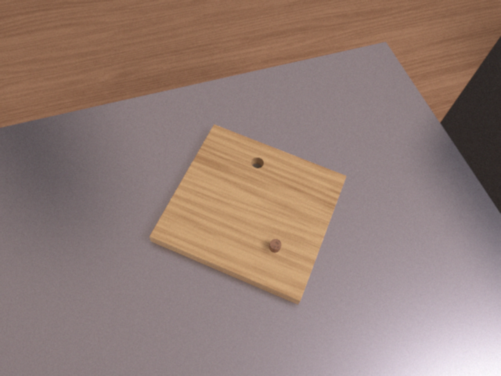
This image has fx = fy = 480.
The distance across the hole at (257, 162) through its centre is 15 millimetres.
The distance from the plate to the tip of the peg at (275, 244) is 9 millimetres.
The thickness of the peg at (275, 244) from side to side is 12 millimetres.
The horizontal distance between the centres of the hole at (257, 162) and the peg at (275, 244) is 102 millimetres.
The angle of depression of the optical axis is 60°.
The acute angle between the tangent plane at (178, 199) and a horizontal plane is 0°.
